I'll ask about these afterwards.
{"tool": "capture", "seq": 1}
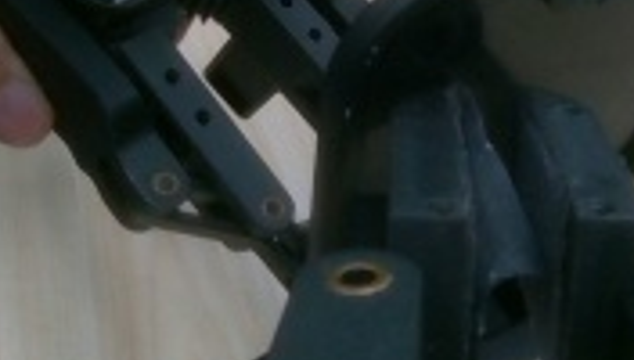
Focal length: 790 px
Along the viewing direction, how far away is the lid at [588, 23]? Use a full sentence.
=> The z-distance from the camera to the lid at [588, 23] is 4.0 in.
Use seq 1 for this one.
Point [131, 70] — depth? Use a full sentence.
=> Measured from the camera, point [131, 70] is 6.3 in away.
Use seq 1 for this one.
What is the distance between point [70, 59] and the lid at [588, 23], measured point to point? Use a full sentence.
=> A string stretched from point [70, 59] to the lid at [588, 23] would measure 3.8 in.
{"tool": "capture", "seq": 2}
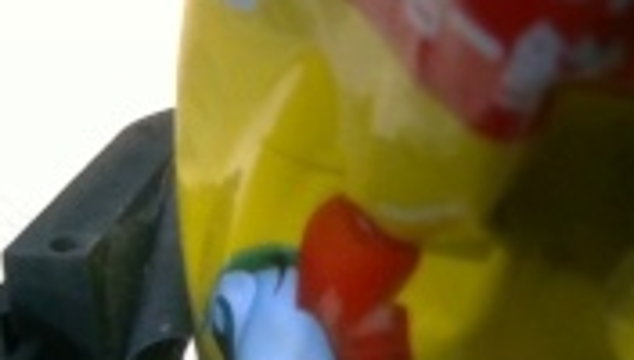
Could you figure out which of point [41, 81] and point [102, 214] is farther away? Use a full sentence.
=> Comparing point [41, 81] with point [102, 214], the object at greater depth is point [41, 81].
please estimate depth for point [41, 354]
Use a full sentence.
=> The depth at point [41, 354] is 2.9 in.
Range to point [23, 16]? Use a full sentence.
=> The camera sees point [23, 16] at a depth of 10.9 in.
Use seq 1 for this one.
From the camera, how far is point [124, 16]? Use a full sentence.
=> The depth of point [124, 16] is 6.2 in.
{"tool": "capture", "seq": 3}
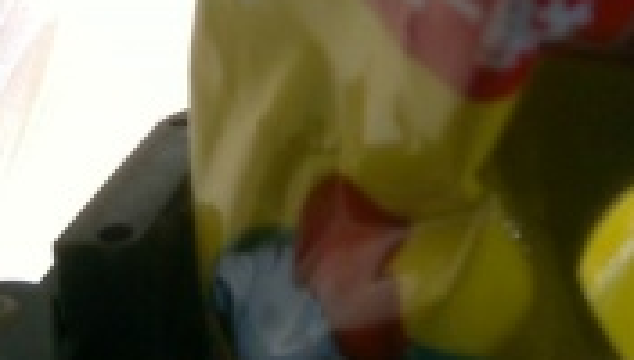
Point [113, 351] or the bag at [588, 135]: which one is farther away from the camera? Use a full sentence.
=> Between point [113, 351] and the bag at [588, 135], the more distant from the lens is point [113, 351].
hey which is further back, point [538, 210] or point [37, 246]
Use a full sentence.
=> Of point [538, 210] and point [37, 246], the more distant from the viewpoint is point [37, 246].
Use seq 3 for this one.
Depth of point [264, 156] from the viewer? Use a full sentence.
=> Point [264, 156] has a depth from the camera of 2.7 in.
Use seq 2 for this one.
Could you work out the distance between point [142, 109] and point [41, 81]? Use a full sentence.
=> A string stretched from point [142, 109] to point [41, 81] would measure 1.4 in.
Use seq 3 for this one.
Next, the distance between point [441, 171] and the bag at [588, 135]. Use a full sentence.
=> Measured point to point, point [441, 171] and the bag at [588, 135] are 0.4 in apart.
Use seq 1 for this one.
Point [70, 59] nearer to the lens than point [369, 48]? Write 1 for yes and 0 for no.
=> 0
